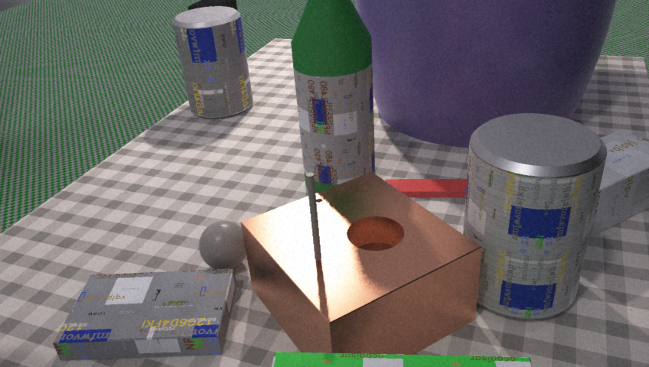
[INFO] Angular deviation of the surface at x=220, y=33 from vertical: 0°
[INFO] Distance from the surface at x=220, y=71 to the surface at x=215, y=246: 27.7 cm
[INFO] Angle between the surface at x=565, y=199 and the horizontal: 90°
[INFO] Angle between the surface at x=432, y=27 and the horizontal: 88°
